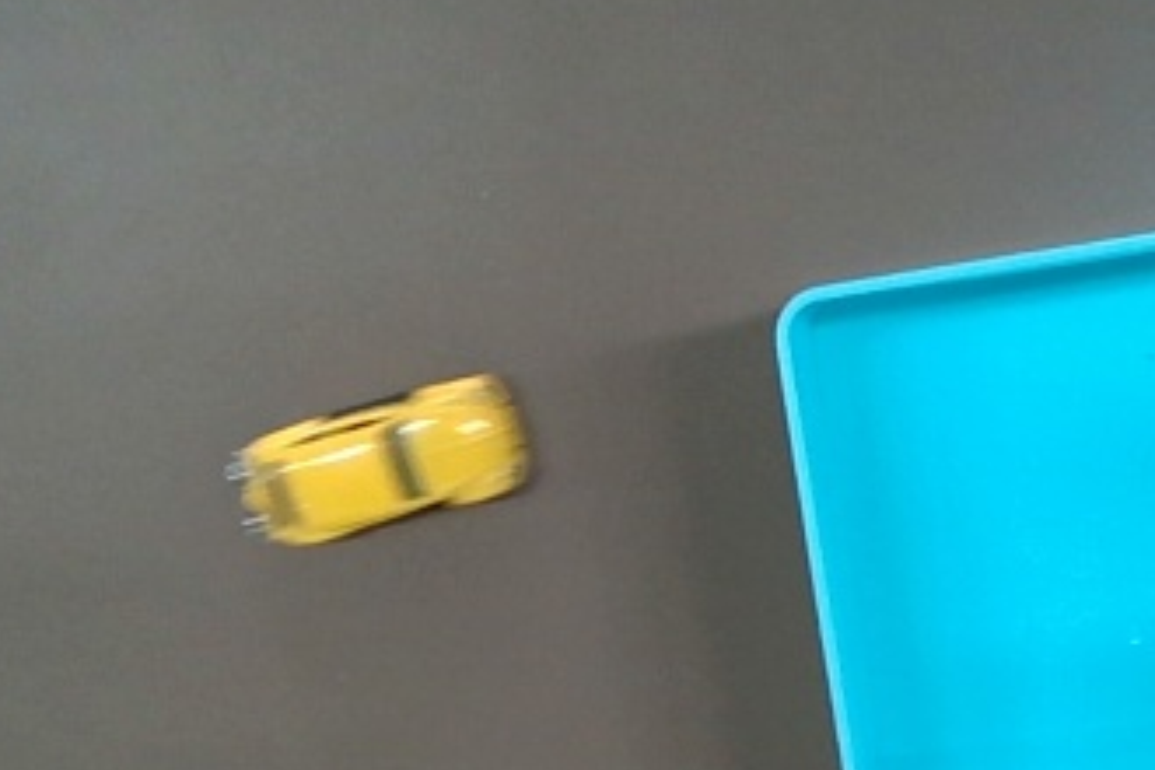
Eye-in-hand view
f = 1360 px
Input: Looking at the picture, what's the actual width of the yellow beetle car, in cm? Reply in plain English.
Output: The yellow beetle car: about 4.6 cm.
Input: How long do you think the yellow beetle car is, in cm? Reply in plain English.
Output: Around 12.0 cm long.
